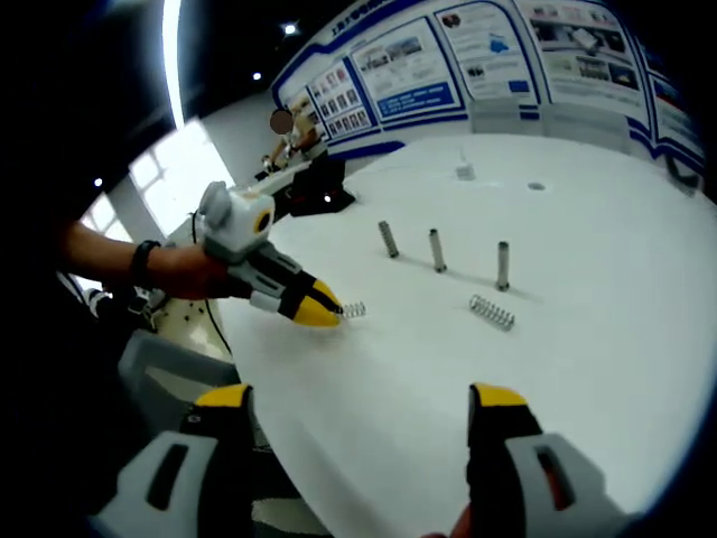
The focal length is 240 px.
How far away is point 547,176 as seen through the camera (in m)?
0.37

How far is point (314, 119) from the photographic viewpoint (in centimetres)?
321.2

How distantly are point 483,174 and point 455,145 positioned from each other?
406mm

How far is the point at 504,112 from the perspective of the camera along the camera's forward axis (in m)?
1.23

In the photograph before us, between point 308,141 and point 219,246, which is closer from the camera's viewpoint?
point 219,246

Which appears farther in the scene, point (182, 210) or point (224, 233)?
point (182, 210)

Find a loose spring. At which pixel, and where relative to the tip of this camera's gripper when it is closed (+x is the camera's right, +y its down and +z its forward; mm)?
(492, 313), offset (126, -26, 84)

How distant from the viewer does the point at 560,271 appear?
0.678 feet

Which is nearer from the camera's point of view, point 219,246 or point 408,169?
point 219,246

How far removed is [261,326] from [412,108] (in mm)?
2633

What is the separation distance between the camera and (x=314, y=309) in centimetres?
23.9

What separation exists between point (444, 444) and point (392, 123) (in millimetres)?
2995

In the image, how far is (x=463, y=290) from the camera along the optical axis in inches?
9.90

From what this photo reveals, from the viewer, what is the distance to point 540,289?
0.673 feet

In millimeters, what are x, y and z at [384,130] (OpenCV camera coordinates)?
(280, -1847, 2532)

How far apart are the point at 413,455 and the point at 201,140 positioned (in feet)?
15.79

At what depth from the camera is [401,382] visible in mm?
199

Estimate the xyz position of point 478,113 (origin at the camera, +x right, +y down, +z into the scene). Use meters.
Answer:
(0.947, -1.334, 1.395)
